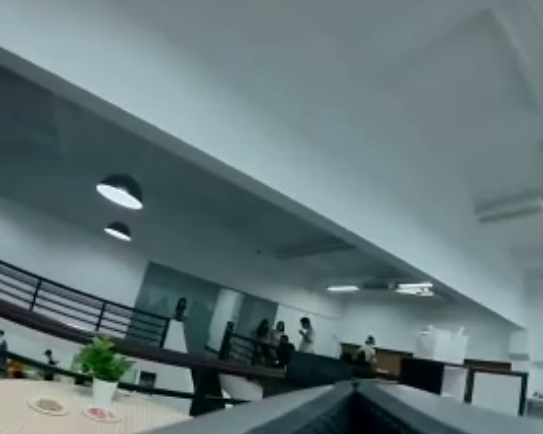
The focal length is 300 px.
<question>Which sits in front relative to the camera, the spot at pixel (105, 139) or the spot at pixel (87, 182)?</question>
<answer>the spot at pixel (105, 139)</answer>
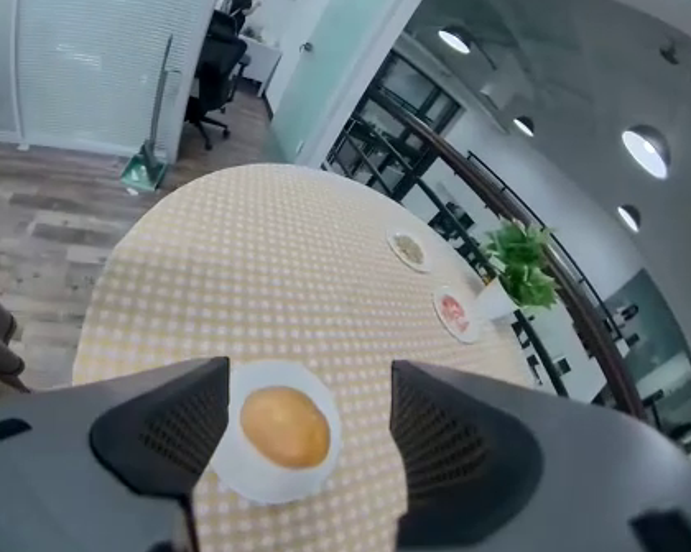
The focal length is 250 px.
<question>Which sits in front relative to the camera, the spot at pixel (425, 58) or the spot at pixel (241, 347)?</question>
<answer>the spot at pixel (241, 347)</answer>
